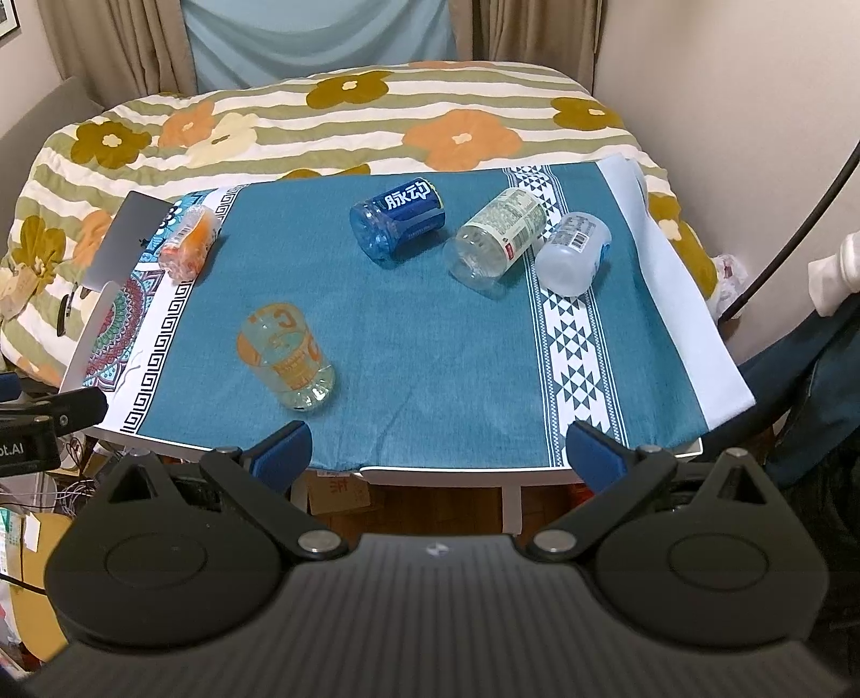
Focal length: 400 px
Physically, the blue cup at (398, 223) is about ten centimetres in length.
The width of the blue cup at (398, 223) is six centimetres.
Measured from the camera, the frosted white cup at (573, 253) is thirty-five centimetres away.
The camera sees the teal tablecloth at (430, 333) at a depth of thirty-seven centimetres.
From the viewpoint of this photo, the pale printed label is thirty-six centimetres away.
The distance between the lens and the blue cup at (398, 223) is thirty-nine centimetres.
